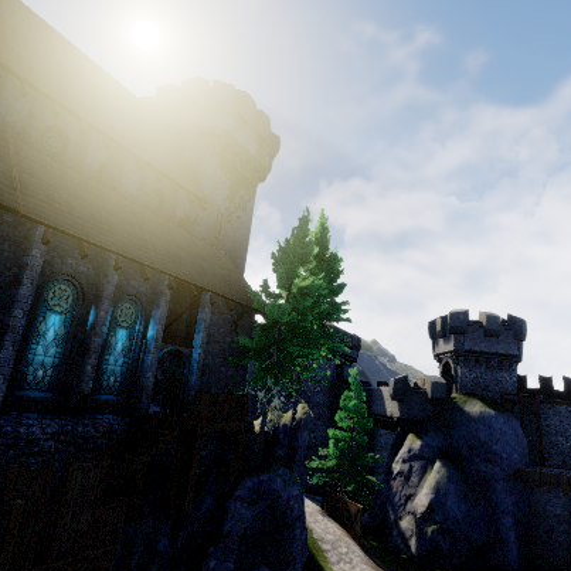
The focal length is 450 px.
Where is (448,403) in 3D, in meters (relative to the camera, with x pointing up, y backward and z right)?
(-9.45, -36.91, 13.34)

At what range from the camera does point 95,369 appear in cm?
1762

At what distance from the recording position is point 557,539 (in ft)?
97.3

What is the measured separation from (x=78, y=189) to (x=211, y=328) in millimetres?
9306

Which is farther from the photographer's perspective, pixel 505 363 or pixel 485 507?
pixel 505 363

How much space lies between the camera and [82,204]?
17.6 m

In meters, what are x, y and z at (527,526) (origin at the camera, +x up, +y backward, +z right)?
(-15.82, -30.34, 16.11)

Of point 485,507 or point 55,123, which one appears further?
point 485,507

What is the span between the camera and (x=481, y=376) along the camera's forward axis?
124 feet

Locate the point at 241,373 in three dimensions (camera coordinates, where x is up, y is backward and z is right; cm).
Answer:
(-482, -2612, -236)

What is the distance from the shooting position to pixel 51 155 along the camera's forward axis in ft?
63.3

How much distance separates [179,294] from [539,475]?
89.0ft

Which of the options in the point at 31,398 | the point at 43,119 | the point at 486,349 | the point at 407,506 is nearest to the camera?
the point at 31,398

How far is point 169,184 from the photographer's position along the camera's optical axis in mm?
25281

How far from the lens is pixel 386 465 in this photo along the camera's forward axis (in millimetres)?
39727

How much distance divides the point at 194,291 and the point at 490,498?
2476cm

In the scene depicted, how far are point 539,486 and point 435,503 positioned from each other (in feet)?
23.5

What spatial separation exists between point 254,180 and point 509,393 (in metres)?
27.2

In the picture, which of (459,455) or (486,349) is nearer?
(459,455)

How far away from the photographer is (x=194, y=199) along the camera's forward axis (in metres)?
27.2

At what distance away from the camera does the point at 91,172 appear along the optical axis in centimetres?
2063

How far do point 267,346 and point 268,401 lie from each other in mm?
2785

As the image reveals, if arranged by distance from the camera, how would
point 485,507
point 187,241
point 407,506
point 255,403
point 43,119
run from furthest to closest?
point 255,403
point 407,506
point 485,507
point 187,241
point 43,119
